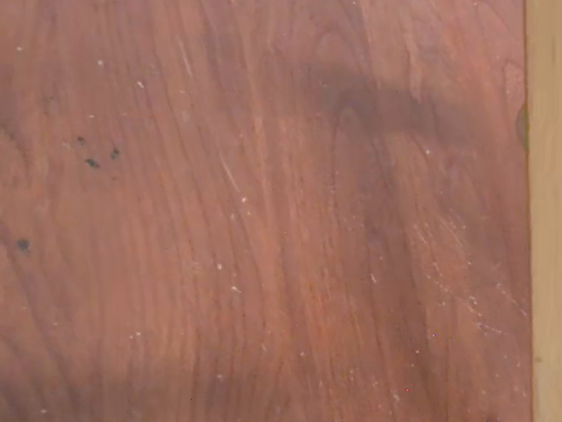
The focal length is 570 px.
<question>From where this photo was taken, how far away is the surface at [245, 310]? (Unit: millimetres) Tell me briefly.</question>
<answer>The depth of the surface at [245, 310] is 200 millimeters.</answer>
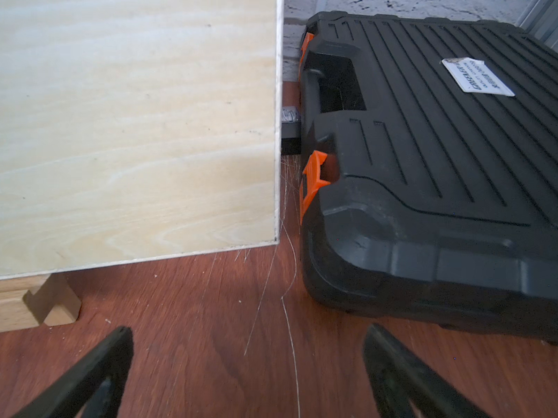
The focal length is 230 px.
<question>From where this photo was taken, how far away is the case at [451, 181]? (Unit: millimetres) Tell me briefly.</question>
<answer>The depth of the case at [451, 181] is 149 millimeters.</answer>
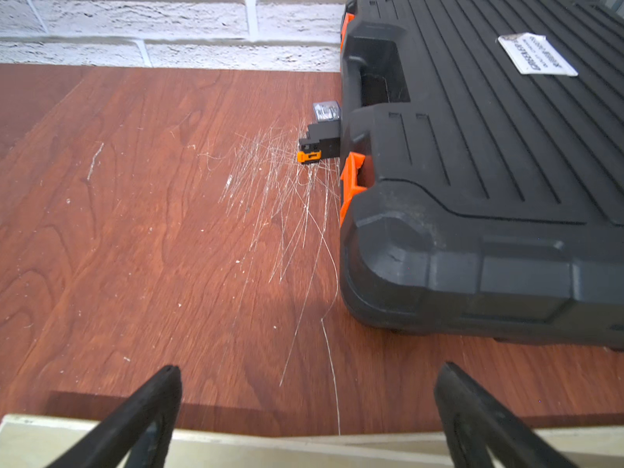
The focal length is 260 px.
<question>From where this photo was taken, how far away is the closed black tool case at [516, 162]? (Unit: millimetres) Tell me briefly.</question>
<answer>The depth of the closed black tool case at [516, 162] is 138 millimeters.</answer>
